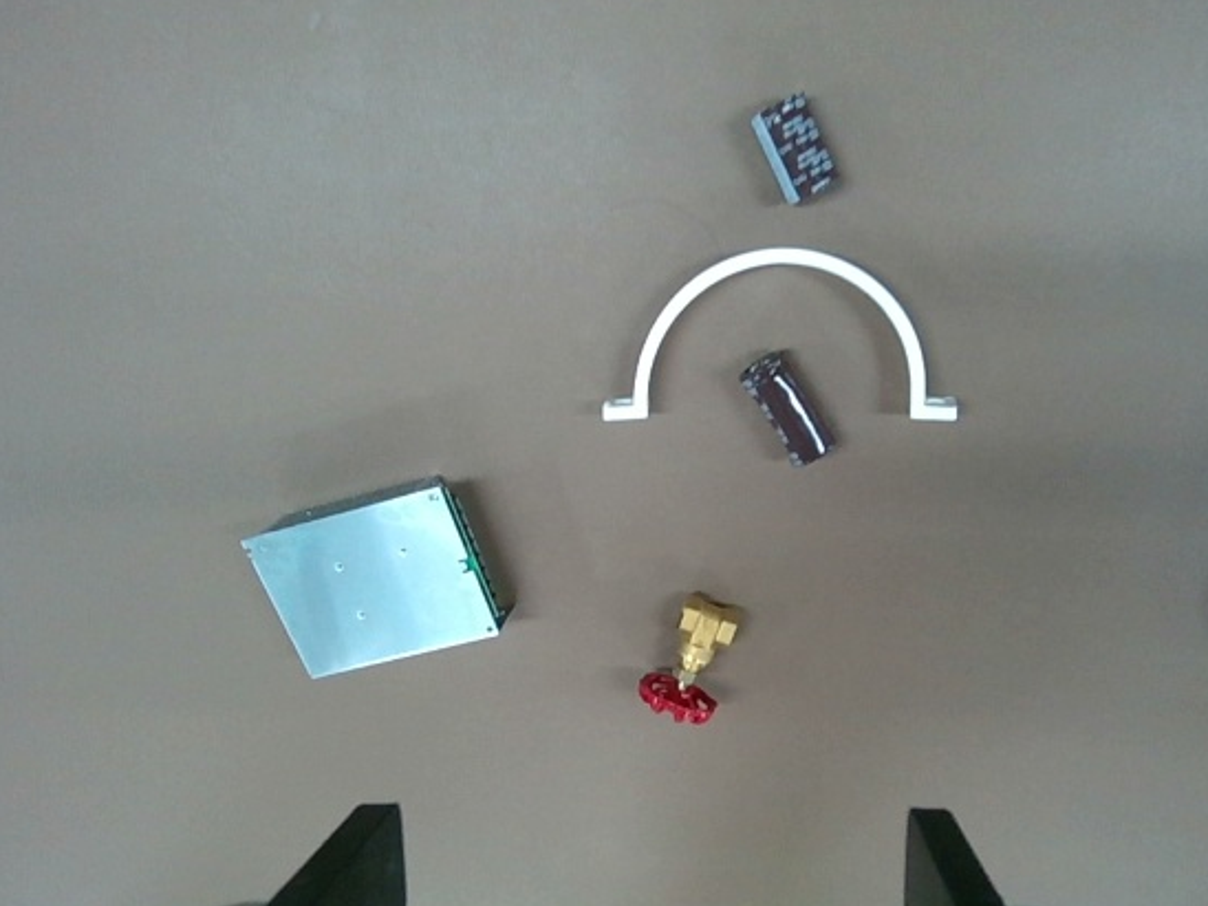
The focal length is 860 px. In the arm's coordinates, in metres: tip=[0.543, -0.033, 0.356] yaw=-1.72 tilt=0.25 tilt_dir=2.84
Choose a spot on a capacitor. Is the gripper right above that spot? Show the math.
Capacitor: at (799, 148)
Spot straight below the gripper: (712, 435)
Gap right in the picture ~ 0.048 m
Gap up in the picture ~ 0.153 m
Picture right, in the arm's axes = (cos(yaw), sin(yaw)) = (cos(-1.72), sin(-1.72)) = (-0.149, -0.989)
Picture up, in the arm's axes = (-sin(yaw), cos(yaw)) = (0.989, -0.149)
Move = gap right * picture right + gap up * picture up = 0.048 * (-0.149, -0.989) + 0.153 * (0.989, -0.149) = (0.144, -0.070) m
Target = tip + move = (0.543, -0.033) + (0.144, -0.070) = (0.687, -0.103) m
Length of the move = sqrt(0.144**2 + (-0.070)**2) = 0.160 m
Lined up (within 0.02 m)? 0.160 >= 0.02, so no
